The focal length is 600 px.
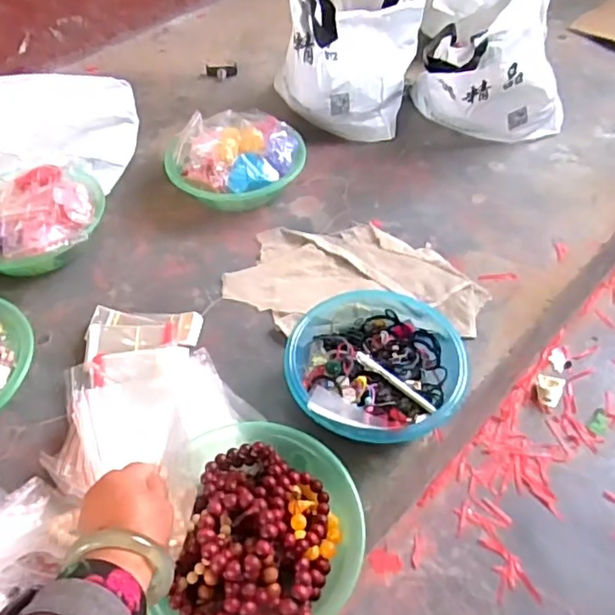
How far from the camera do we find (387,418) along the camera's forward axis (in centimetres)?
74.1

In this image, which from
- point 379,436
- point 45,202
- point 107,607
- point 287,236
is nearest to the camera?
point 107,607

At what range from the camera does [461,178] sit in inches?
43.89

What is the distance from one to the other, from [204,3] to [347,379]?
129.8 centimetres

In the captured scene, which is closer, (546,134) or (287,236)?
(287,236)

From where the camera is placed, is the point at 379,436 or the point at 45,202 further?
the point at 45,202

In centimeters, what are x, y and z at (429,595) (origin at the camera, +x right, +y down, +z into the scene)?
(16.6, 39.3, 81.8)

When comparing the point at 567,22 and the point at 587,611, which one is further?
the point at 567,22

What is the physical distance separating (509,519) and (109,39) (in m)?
1.357

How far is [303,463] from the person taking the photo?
707 millimetres

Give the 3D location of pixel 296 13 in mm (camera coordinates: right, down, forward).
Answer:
(-19, -530, 1077)

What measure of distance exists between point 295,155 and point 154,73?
531 mm

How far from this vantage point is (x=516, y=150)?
3.804 ft

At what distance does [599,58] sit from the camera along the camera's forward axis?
1.423 metres

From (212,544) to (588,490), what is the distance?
2.039ft

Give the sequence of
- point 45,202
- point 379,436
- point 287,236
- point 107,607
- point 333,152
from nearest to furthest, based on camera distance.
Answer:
point 107,607 → point 379,436 → point 45,202 → point 287,236 → point 333,152

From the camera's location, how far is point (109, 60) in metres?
1.394

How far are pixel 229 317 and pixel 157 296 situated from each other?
0.399ft

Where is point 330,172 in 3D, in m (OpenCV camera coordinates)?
(0.044, -0.256, 1.133)

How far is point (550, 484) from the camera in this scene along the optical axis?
3.005 ft

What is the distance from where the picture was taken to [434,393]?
774 millimetres

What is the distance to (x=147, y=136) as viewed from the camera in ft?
3.930

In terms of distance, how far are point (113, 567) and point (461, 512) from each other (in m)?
0.627
